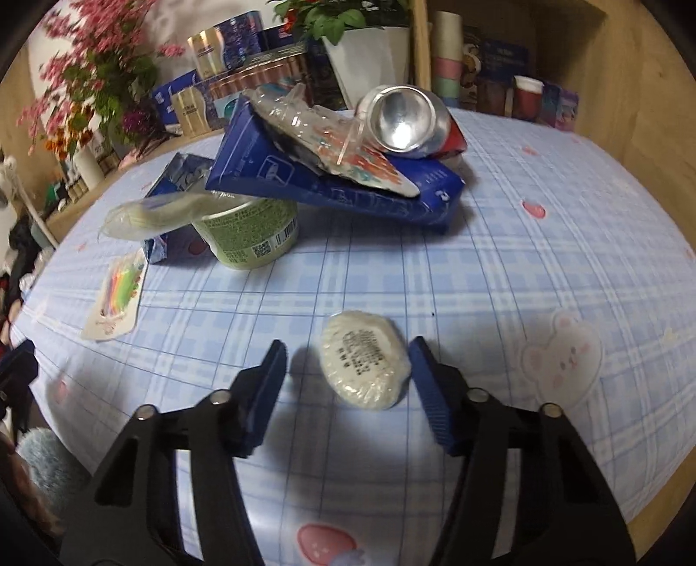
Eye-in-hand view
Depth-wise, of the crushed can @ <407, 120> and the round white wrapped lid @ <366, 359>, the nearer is the round white wrapped lid.
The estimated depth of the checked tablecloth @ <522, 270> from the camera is 151 mm.
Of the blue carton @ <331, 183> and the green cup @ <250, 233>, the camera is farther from the green cup.
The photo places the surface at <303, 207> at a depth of 219 mm.
